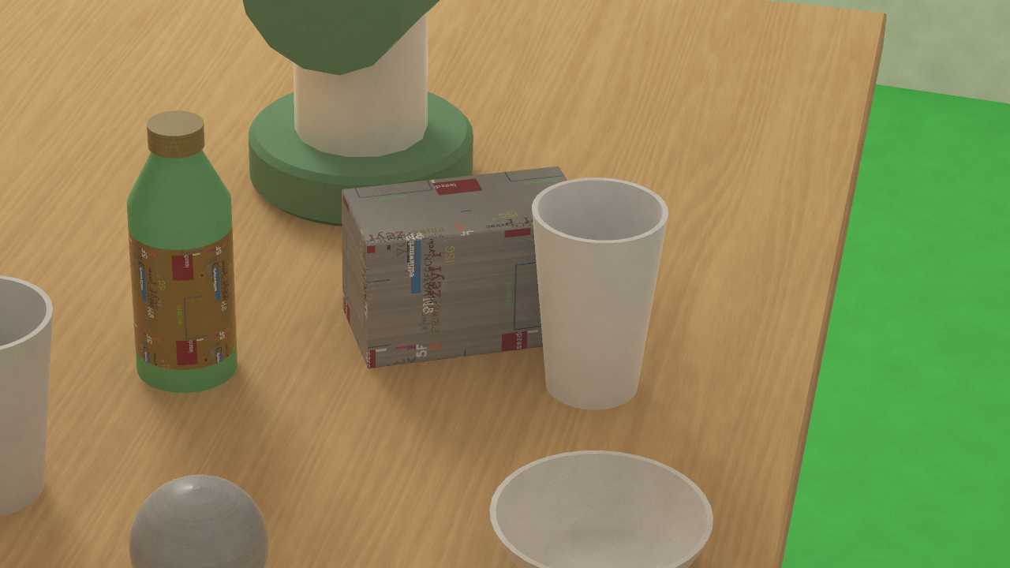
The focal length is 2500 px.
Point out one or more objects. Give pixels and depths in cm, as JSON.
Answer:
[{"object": "box", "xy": [443, 266], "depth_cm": 137.9}]

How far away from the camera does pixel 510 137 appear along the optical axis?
5.413 ft

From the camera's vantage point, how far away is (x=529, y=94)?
1707 mm

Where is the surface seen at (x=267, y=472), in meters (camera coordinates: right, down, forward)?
(-0.124, 0.099, 1.310)

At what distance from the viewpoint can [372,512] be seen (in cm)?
128.2

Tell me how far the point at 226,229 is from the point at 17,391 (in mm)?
165

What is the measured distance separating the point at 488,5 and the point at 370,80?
331mm

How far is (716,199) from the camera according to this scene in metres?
1.581

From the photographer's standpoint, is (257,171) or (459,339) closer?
(459,339)

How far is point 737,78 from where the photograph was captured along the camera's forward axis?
68.33 inches

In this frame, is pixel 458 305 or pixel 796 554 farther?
pixel 796 554

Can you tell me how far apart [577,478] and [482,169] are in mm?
381

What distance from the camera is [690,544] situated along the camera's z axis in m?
1.233

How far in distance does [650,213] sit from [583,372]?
0.307ft

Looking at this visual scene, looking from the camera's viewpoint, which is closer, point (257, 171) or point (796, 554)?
point (257, 171)

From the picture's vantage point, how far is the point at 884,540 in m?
2.765

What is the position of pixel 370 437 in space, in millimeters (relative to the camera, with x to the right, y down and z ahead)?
(-72, 82, 1341)

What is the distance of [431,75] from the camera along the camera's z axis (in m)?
1.729
